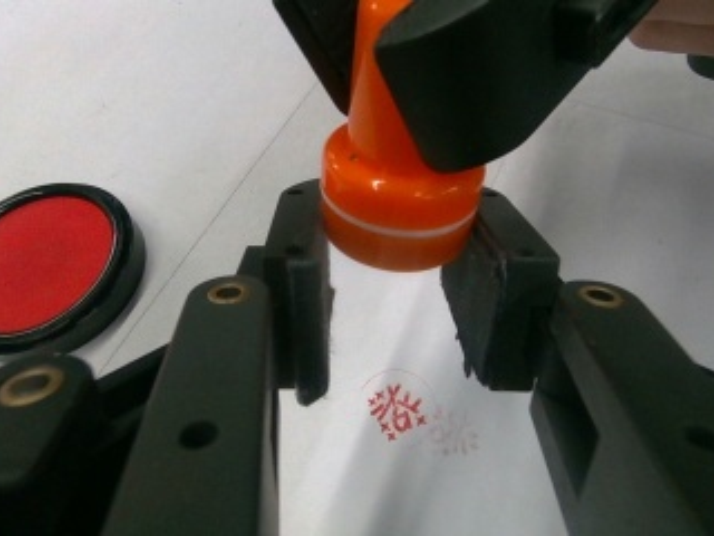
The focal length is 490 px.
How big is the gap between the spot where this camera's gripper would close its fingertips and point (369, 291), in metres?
0.061

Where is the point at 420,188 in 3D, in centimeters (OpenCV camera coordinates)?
(1.0, -1.2, 7.6)

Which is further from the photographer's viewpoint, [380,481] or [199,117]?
[199,117]

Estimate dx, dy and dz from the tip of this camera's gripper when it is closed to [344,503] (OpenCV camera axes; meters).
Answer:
(-0.008, 0.070, 0.027)

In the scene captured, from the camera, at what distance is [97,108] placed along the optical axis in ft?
0.738

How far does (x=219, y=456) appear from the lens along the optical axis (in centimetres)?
4.7

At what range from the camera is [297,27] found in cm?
6.9

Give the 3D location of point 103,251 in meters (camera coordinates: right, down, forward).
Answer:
(-0.089, -0.006, 0.168)

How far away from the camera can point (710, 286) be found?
0.526 feet

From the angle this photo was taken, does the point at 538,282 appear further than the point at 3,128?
No

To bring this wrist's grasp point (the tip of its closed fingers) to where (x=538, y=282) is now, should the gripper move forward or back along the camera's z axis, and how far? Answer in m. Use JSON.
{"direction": "back", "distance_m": 0.028}

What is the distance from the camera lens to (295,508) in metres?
0.134

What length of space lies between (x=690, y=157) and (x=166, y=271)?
0.206 m

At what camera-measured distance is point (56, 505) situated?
49 mm

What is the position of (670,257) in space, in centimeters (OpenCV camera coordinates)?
(10.8, -0.3, 16.7)

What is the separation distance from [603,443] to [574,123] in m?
0.172

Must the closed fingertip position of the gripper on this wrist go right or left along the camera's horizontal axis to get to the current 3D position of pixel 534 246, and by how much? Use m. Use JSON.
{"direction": "right", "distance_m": 0.025}

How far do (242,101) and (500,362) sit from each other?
181 millimetres

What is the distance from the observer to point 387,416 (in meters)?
0.146

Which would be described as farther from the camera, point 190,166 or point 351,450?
point 190,166

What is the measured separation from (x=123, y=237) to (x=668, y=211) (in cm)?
19.7

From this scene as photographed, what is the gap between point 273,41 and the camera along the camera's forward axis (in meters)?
0.242

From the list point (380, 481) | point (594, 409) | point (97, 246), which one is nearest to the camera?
point (594, 409)

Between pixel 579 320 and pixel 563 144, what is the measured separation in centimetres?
14.5

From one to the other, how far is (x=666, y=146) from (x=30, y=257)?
0.244m

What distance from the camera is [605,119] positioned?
201 millimetres

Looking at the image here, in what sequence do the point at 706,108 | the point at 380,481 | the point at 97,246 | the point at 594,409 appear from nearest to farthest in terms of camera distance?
the point at 594,409
the point at 380,481
the point at 97,246
the point at 706,108
